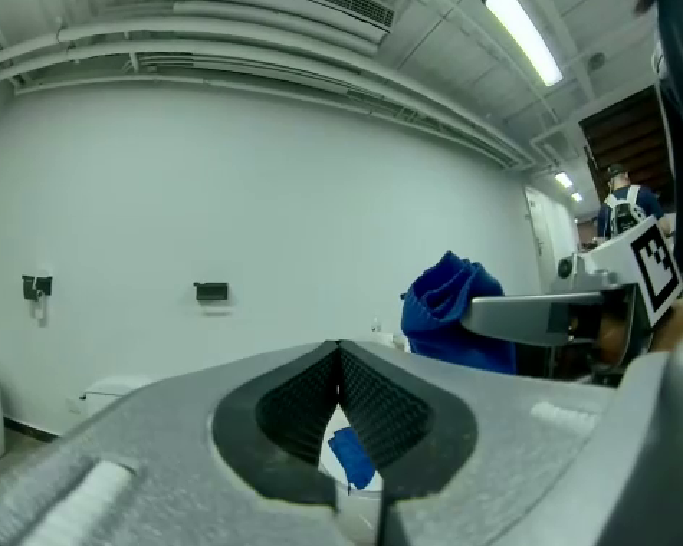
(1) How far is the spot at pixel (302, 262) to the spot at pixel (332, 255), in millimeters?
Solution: Around 208 mm.
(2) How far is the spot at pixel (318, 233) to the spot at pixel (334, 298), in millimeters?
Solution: Around 429 mm.
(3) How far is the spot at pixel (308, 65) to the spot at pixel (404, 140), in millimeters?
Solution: Around 1140 mm.
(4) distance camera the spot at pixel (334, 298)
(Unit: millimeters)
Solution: I'd say 1400 mm.
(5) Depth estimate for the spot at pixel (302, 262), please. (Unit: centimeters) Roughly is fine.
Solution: Depth: 133 cm.
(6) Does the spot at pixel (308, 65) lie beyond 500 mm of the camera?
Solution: yep
